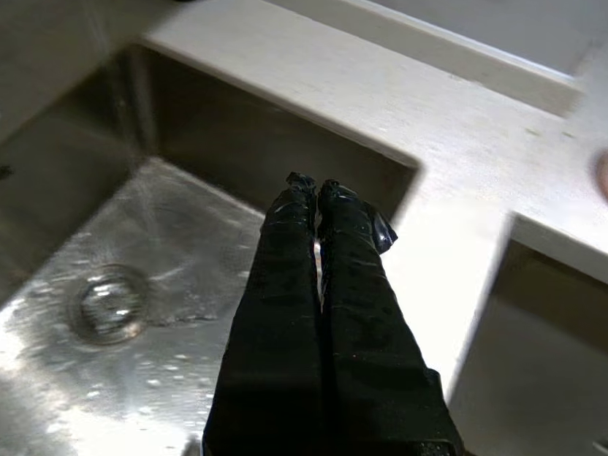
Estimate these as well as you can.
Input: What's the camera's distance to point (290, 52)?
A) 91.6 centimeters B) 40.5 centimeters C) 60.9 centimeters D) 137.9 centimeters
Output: C)
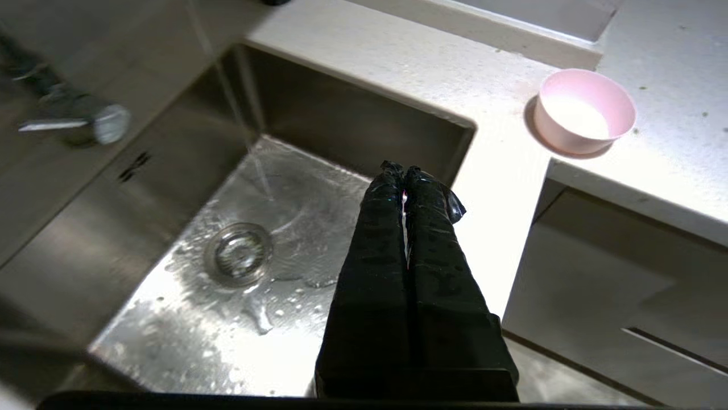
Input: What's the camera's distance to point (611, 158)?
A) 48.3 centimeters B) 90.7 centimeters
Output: A)
